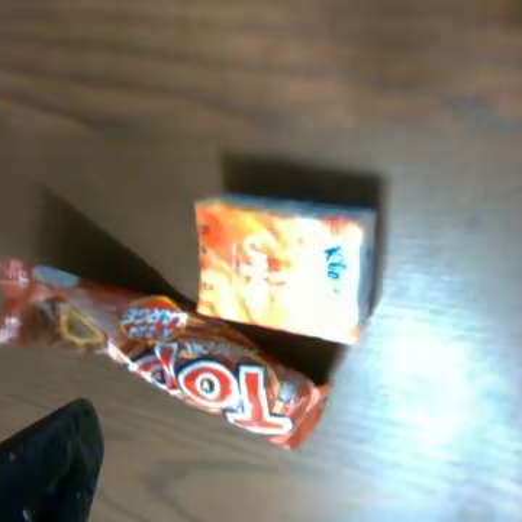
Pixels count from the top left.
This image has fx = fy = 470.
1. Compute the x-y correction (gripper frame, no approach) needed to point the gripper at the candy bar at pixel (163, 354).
8.3 centimeters left, then 6.5 centimeters down
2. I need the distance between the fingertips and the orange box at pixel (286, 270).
Roughly 9.4 centimeters
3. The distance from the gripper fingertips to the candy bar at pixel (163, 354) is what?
Roughly 15.6 centimeters
